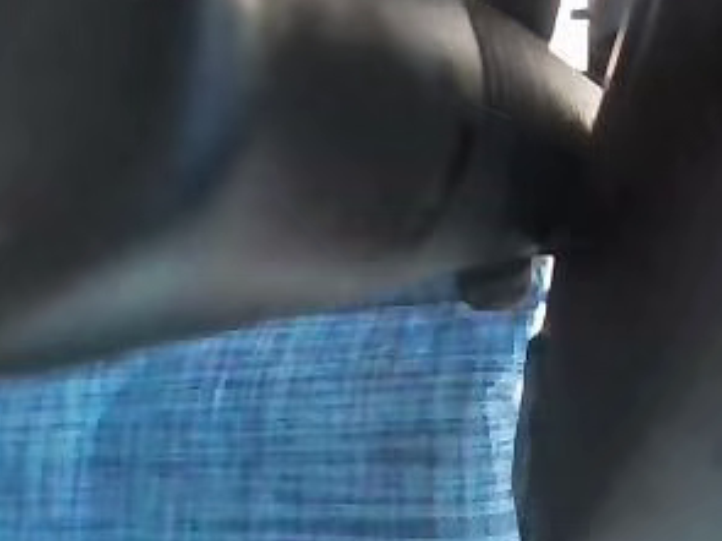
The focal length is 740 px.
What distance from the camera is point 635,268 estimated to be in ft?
0.223

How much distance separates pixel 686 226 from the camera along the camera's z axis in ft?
0.199

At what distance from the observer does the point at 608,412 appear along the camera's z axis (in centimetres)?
7.8

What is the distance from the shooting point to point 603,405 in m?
0.079

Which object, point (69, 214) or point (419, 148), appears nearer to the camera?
point (69, 214)

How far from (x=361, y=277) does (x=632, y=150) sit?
0.027 m

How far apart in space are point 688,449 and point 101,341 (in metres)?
0.057

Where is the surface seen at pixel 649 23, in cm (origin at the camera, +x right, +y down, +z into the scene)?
(2.5, -2.2, 6.1)

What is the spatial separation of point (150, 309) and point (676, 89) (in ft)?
0.145

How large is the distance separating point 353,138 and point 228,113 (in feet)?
0.046

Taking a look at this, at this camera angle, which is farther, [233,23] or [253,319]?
[253,319]

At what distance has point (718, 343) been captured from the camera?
0.064 m

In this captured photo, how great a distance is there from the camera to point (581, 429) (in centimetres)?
8.3

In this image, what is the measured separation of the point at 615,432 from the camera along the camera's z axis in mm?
78

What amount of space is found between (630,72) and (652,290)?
0.067ft

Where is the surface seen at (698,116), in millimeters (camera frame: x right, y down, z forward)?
(28, -12, 56)

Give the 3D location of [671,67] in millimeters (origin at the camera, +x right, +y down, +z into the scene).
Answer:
(26, -17, 58)

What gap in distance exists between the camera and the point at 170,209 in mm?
39

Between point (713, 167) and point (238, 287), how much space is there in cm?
3.8

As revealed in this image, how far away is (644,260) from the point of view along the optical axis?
0.066 metres

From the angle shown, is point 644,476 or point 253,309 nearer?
point 253,309
